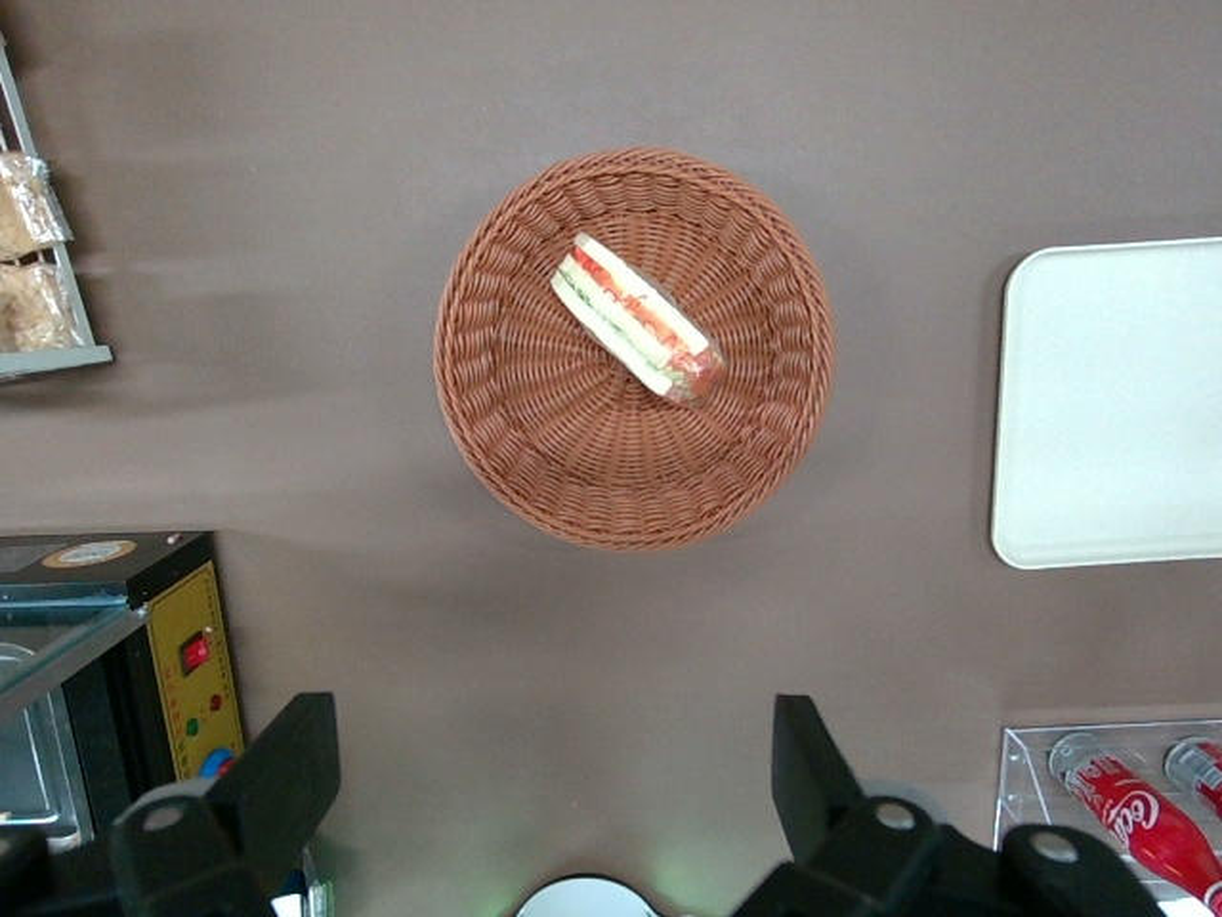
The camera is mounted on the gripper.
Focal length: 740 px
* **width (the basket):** 28.9 centimetres.
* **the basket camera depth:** 60.6 centimetres.
